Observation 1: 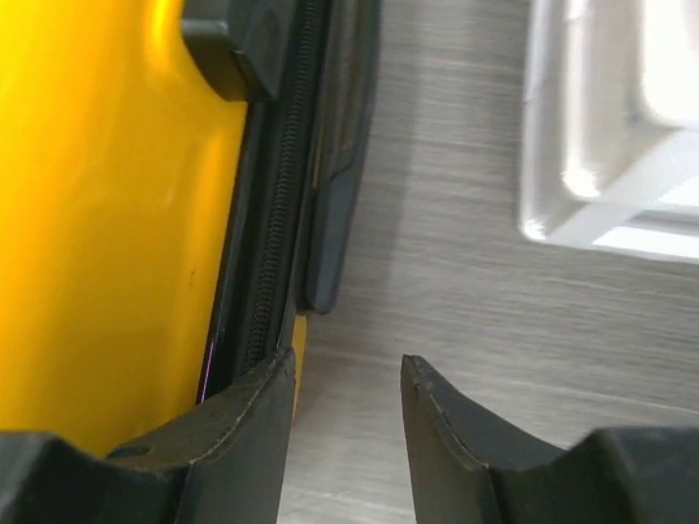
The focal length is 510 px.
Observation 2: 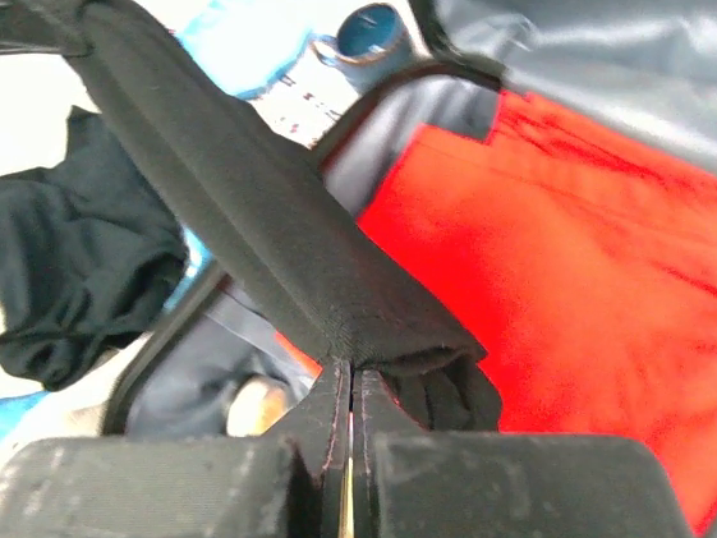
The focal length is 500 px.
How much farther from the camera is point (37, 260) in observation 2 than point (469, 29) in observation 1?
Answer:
6.7 inches
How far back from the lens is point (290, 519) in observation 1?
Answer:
Roughly 9.9 inches
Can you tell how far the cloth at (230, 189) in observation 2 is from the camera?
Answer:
Roughly 7.1 inches
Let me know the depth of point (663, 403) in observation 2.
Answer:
Roughly 11.1 inches
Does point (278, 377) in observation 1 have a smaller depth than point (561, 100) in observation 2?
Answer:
Yes
